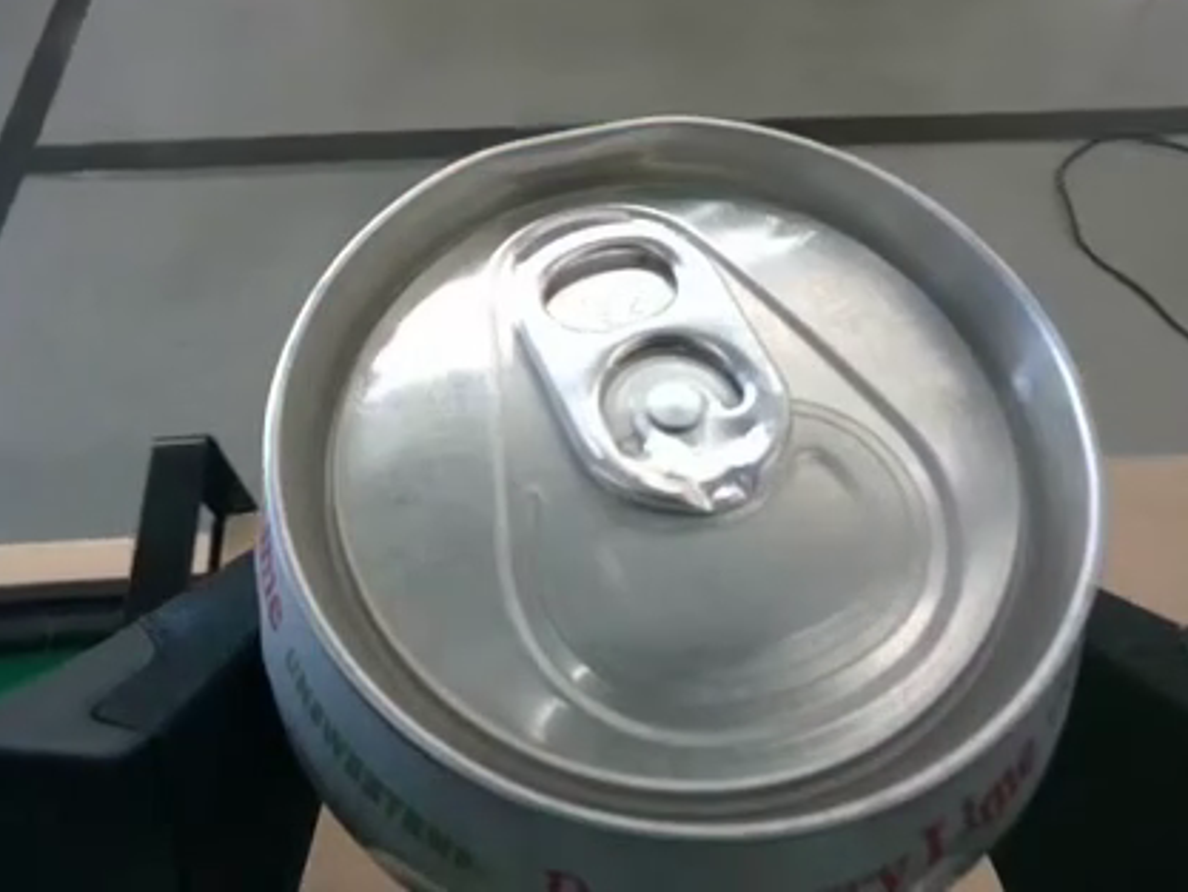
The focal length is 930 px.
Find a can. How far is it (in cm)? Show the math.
Pixel: (682, 545)
Opposite edges: (266, 504), (1101, 504)
Size in the image = 1101 - 266 = 835 px
True size ≈ 6.4 cm
Depth = focal length × true size / size in the image = 930 × 6.4 / 835 = 7.1 cm
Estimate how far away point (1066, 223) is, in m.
1.606
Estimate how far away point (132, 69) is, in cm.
191.8
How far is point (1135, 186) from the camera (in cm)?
164.9
